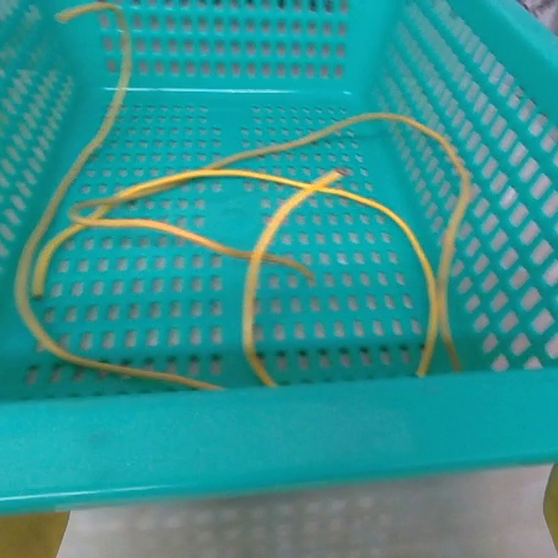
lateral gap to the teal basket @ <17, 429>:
4.3 cm left
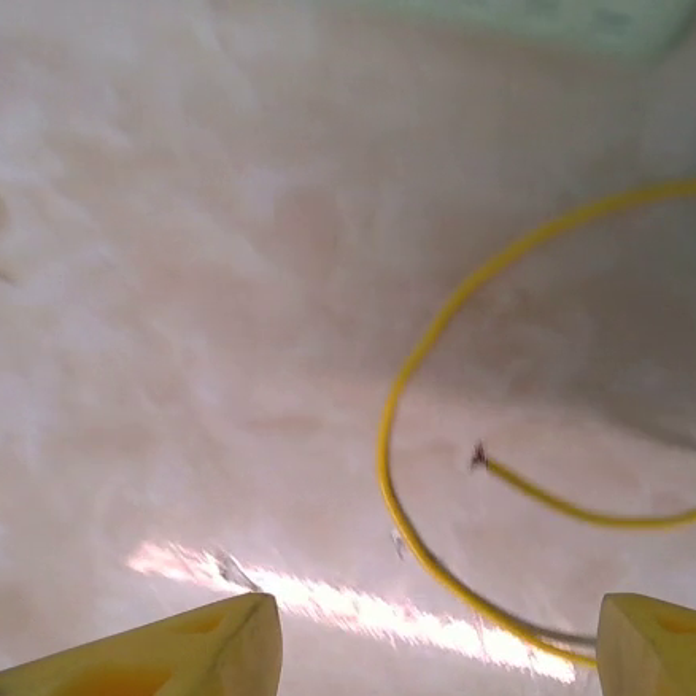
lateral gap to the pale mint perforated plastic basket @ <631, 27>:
4.7 cm right
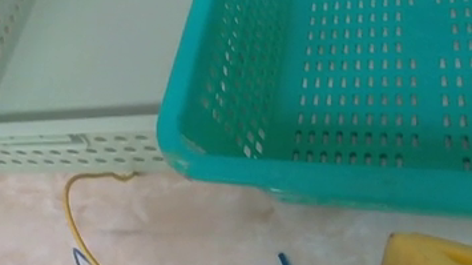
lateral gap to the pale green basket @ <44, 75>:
10.7 cm left
